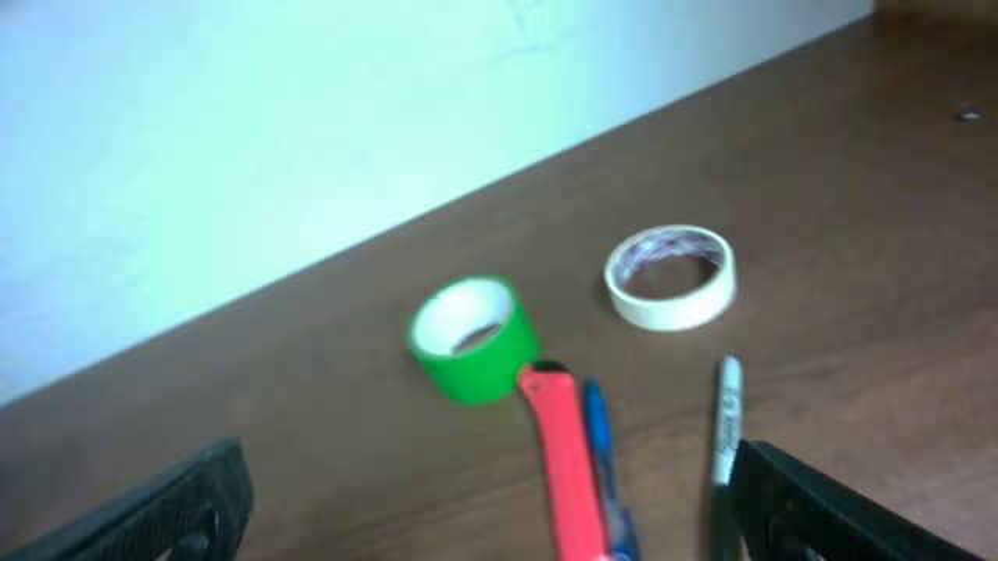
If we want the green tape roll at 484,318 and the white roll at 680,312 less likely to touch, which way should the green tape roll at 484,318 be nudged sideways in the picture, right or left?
left
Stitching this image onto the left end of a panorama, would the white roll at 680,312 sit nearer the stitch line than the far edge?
yes
